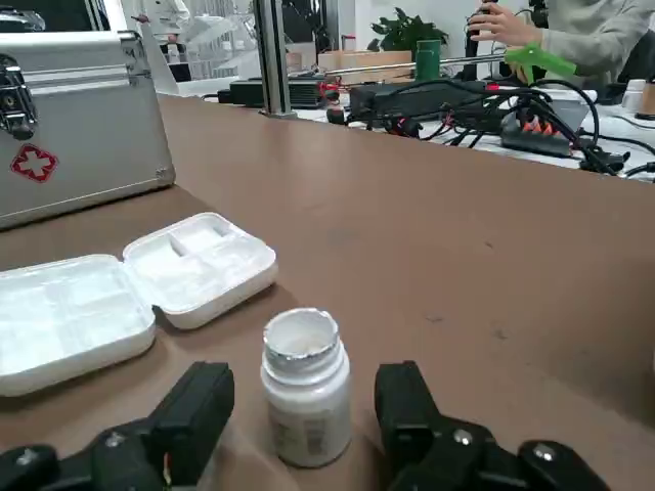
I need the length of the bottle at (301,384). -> 60mm.
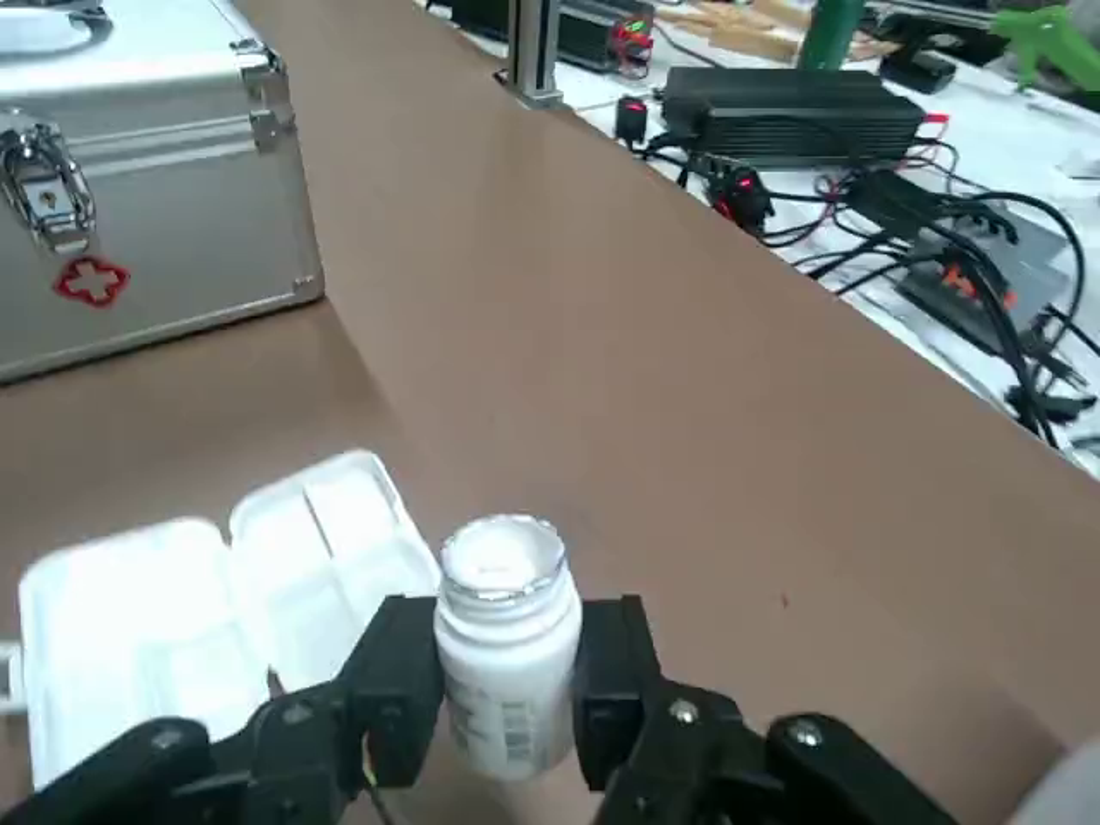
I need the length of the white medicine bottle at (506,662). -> 53mm.
